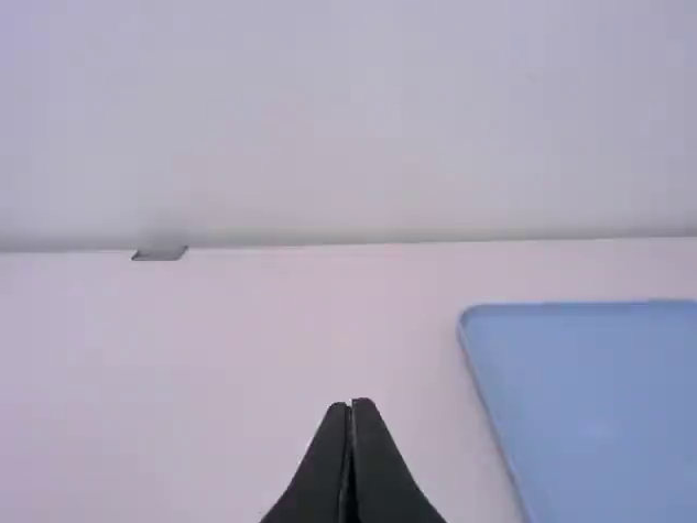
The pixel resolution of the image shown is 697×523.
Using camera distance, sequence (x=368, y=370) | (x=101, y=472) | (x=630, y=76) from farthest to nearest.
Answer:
(x=630, y=76)
(x=368, y=370)
(x=101, y=472)

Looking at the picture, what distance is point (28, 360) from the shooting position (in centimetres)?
39.4

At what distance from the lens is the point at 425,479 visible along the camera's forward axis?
287 millimetres

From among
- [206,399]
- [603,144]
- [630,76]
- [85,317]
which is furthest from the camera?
[603,144]

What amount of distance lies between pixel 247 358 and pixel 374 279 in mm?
179

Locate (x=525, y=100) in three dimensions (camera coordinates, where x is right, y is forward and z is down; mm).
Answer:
(216, 523, -196)

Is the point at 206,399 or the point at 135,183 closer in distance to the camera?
the point at 206,399

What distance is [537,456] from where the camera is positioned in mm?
299

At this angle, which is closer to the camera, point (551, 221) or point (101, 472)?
point (101, 472)

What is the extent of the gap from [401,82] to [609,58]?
245 mm

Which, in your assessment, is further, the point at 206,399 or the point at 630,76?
the point at 630,76

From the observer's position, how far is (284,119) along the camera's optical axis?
529mm

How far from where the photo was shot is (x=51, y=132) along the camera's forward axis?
0.534 m

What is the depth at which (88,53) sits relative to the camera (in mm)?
494

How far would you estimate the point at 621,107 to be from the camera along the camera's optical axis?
0.528m

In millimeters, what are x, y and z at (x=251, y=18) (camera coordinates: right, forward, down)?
(-107, 479, -270)

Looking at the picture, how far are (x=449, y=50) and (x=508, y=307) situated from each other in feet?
0.983

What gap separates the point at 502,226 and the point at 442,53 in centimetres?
24.2

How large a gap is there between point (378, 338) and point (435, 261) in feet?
0.541

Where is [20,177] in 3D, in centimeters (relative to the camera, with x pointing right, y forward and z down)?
(-42.7, 56.0, -10.9)

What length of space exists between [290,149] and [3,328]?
365 mm

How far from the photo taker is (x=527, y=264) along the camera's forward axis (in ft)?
1.733

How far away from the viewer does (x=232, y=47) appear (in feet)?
1.616
